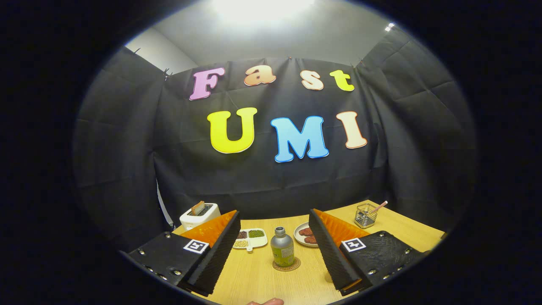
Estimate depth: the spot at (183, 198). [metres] 0.721
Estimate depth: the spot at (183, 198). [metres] 0.720
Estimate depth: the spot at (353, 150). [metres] 0.814
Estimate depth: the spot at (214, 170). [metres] 0.749
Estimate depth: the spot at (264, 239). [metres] 0.453
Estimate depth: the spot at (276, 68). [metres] 0.849
